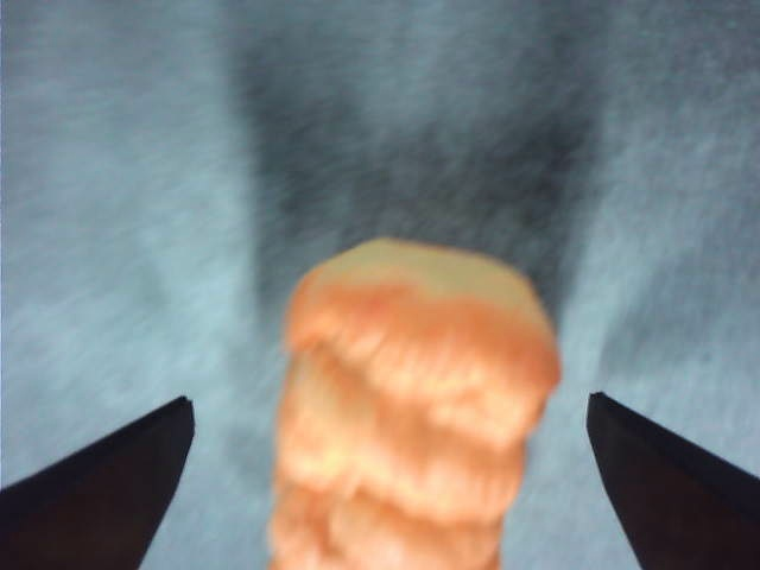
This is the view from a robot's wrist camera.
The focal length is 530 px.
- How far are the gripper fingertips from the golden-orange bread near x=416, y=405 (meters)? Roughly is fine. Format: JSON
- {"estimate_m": 0.02}
